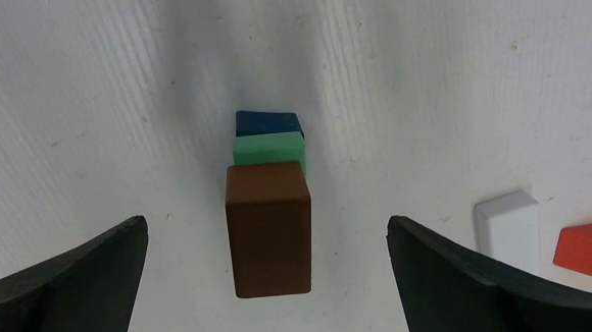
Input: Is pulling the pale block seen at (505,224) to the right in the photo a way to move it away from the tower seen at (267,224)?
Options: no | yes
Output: yes
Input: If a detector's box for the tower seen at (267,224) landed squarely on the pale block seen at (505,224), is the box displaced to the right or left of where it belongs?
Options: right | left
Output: right
